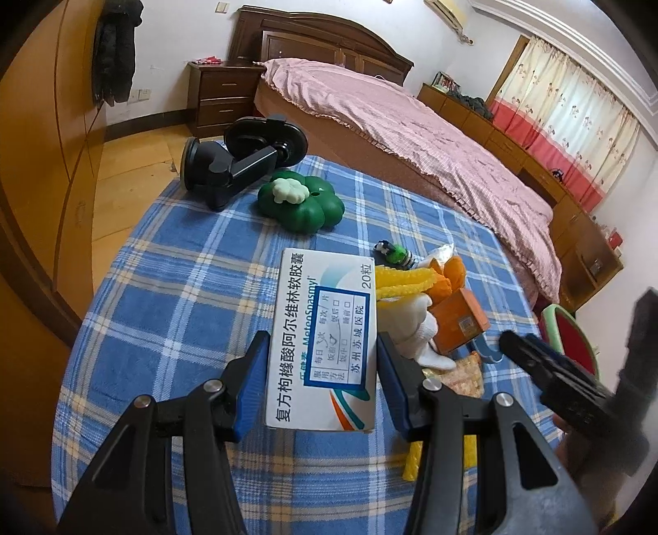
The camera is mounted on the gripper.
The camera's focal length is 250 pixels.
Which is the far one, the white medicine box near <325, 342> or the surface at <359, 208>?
the surface at <359, 208>
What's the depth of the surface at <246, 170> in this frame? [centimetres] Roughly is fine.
24 cm
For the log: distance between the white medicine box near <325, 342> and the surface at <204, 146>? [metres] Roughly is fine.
0.24 m
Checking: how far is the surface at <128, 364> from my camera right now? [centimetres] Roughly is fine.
13 cm
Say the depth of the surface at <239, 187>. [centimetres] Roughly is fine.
25 cm
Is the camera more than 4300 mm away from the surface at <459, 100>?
no
